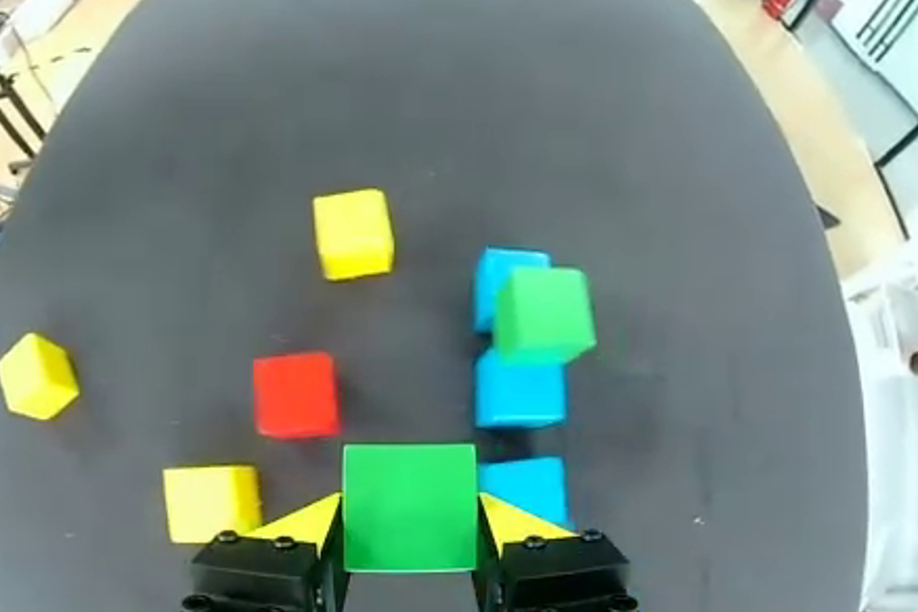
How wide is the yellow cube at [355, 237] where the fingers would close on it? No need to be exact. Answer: 3 centimeters
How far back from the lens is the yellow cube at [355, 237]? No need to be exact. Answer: 19 centimeters
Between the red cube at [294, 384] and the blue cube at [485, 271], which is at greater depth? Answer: The blue cube
